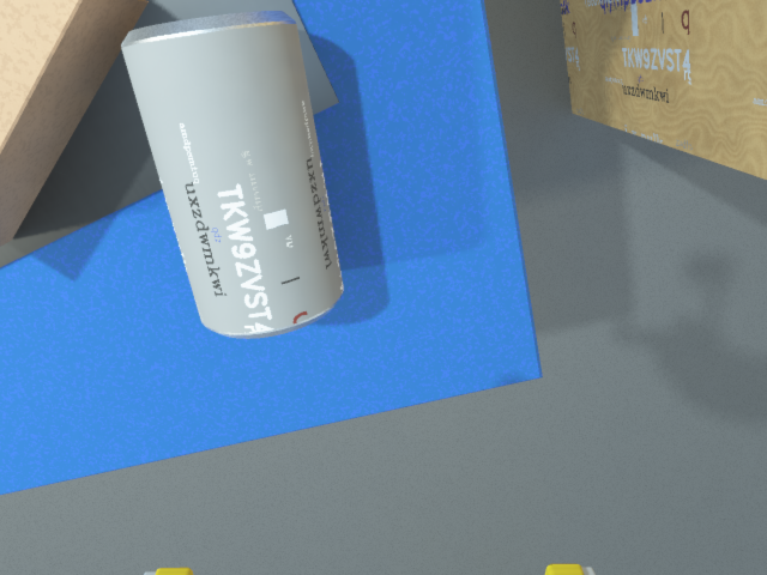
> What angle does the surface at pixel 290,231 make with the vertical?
53 deg.
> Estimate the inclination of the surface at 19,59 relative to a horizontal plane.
0 deg.
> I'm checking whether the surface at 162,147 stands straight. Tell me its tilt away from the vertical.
48 deg.
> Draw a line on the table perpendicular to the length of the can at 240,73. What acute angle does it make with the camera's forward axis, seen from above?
82 deg.
